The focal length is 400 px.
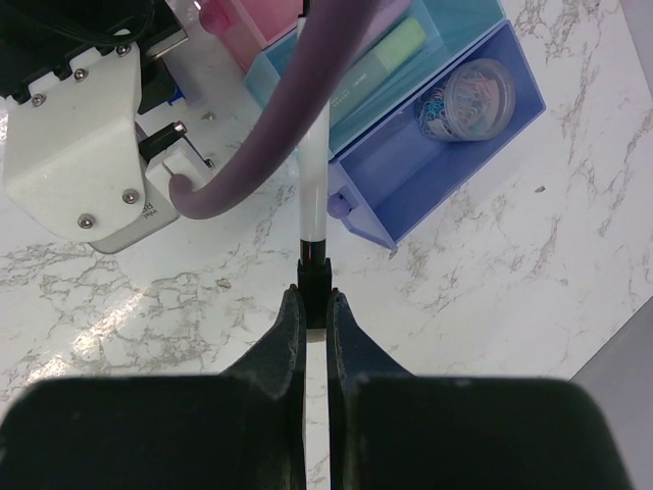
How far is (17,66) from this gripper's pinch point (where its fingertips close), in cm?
15.0

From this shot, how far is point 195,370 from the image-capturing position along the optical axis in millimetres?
323

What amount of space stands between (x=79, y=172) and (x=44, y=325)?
7.99 inches

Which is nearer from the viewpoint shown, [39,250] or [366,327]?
[39,250]

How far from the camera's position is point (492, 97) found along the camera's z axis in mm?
303

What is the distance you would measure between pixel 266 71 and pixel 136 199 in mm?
127

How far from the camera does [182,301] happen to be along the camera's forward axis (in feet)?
1.02

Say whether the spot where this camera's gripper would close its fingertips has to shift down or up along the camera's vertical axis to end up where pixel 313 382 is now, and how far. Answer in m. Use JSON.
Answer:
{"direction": "down", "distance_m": 0.102}

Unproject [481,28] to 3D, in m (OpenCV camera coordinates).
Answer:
(0.113, -0.157, 0.284)

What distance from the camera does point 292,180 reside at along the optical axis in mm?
322

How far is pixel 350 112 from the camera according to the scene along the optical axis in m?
0.31

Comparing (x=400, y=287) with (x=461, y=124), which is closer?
(x=461, y=124)

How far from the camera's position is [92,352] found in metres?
0.30

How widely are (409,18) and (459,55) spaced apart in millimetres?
65

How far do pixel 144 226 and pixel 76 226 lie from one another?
2.4 centimetres

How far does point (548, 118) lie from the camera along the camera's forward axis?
0.39m

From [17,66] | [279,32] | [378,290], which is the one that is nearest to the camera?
[17,66]

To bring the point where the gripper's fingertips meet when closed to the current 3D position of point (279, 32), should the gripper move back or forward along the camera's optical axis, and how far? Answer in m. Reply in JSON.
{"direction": "forward", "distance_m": 0.086}

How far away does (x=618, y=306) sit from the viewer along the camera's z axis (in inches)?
18.62

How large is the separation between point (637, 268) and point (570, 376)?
151 mm

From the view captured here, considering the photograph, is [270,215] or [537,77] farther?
[537,77]

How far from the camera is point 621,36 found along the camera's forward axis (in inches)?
15.98

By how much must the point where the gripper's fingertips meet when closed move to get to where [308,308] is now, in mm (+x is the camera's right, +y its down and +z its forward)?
(-4, 1, -13)

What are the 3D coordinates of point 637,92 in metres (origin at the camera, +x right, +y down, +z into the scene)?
(0.336, -0.165, 0.425)

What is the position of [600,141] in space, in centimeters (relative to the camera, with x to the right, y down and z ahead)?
(29.3, -11.1, 42.0)

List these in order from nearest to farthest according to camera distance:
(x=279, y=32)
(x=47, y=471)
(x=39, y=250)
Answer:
1. (x=47, y=471)
2. (x=279, y=32)
3. (x=39, y=250)

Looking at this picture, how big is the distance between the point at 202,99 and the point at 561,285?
0.41m
